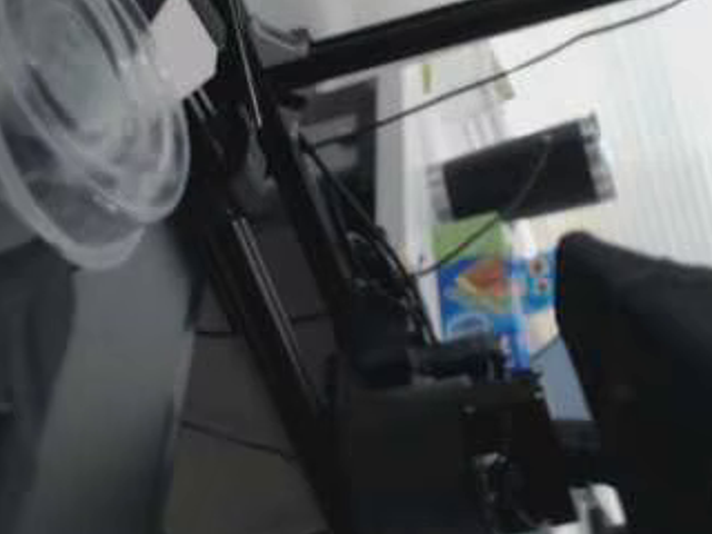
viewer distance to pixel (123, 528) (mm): 505
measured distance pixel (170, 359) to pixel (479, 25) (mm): 304
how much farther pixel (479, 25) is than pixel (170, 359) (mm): 203
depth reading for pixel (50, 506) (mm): 457
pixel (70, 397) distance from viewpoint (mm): 488
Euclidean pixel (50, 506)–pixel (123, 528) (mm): 53
